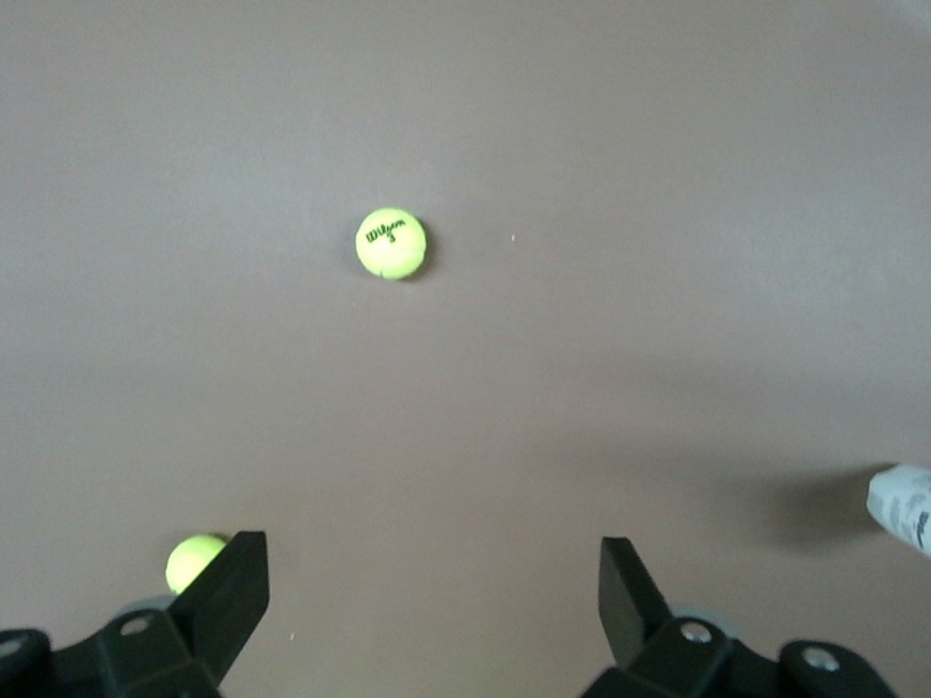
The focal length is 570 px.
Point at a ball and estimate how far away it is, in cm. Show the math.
Location: (393, 242)
Edges: (391, 207), (391, 279)
Size in pixels = 279 - 207 = 72 px
True size: about 7.0 cm
Distance = focal length * true size / size in pixels = 570 * 7.0 / 72 = 55.4 cm
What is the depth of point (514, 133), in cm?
57.2
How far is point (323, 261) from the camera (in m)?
0.602
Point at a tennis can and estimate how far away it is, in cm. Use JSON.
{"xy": [905, 506], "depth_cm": 53.5}
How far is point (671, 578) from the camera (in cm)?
62.3
